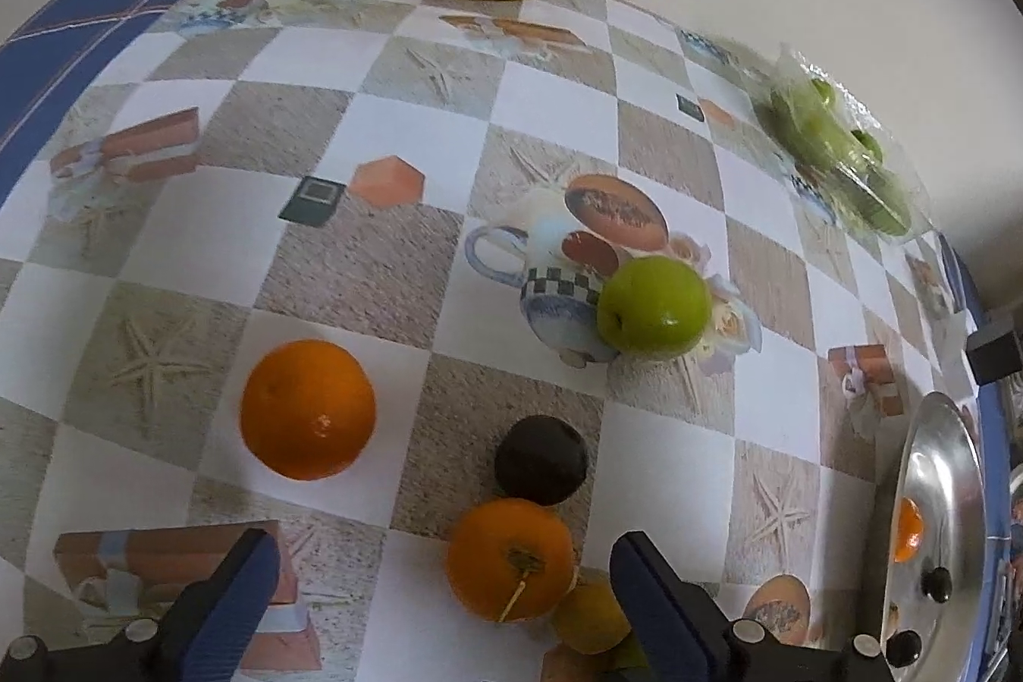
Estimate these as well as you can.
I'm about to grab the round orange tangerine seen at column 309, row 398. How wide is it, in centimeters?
approx. 3.7 centimetres

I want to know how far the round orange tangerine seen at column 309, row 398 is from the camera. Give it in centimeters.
approx. 11.6 centimetres

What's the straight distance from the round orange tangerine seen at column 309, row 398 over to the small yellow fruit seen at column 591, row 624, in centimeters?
approx. 10.4 centimetres

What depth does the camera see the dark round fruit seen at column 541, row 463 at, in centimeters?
approx. 13.3 centimetres

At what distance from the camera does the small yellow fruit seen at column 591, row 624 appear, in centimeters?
approx. 12.3 centimetres

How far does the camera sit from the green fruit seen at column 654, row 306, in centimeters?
approx. 14.0 centimetres

